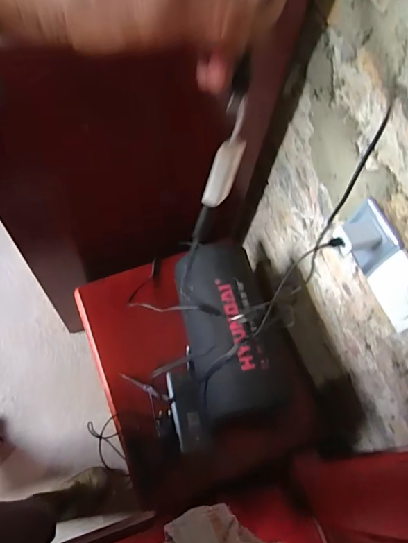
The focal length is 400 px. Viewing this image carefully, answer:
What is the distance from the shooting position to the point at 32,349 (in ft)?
4.023

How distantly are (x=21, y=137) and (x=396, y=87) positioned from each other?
599mm

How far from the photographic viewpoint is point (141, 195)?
2.832ft

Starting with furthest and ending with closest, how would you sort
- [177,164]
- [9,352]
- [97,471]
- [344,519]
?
[9,352] > [97,471] > [177,164] > [344,519]

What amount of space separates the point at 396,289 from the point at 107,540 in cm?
65.3

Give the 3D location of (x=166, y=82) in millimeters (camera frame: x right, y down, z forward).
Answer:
(-69, -326, 694)

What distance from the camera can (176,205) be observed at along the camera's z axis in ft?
2.928

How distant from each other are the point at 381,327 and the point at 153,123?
1.762 ft

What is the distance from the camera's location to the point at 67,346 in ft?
4.093

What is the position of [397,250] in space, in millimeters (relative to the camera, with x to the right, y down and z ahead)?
(244, -27, 542)

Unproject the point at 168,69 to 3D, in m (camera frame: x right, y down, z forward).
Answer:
(-0.063, -0.338, 0.671)

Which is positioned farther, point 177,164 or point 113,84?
point 177,164

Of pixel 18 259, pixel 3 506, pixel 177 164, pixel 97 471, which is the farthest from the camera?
pixel 18 259

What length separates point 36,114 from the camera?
68.7 cm

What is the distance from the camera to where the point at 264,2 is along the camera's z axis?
0.653ft

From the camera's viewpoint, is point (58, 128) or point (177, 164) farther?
point (177, 164)

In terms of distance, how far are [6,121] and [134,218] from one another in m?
0.321

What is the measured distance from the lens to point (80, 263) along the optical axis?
917 millimetres

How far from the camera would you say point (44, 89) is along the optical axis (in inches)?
25.69

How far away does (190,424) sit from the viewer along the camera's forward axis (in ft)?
2.395

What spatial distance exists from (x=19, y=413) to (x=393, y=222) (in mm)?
1108

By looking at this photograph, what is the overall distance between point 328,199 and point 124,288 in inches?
16.93

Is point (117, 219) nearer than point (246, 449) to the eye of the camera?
No
